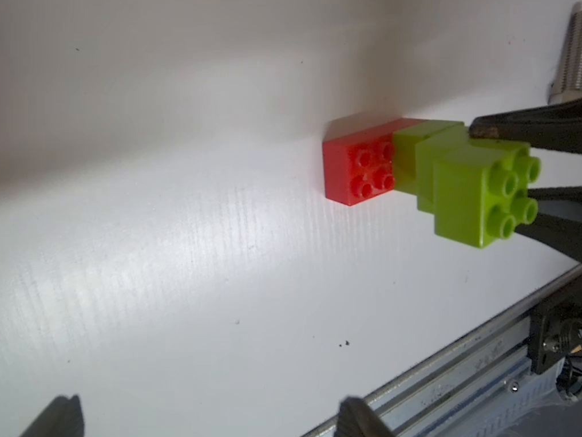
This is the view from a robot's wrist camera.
(1) Distance of the spot at (x=522, y=292) from camera < 60 cm? Reply YES or NO.
Solution: YES
(2) For this image, determine the depth of the spot at (x=105, y=350).
Solution: around 17 cm
(3) For this image, is the spot at (x=341, y=310) less than 58 cm away from the camera? Reply YES or NO.
Solution: YES
(4) Distance, the spot at (x=339, y=134) to the spot at (x=313, y=248)?
Solution: around 6 cm
(5) The spot at (x=339, y=134) — depth?
Solution: around 22 cm
(6) Kindly provide the distance between the spot at (x=105, y=350) and the spot at (x=480, y=345).
Solution: around 32 cm
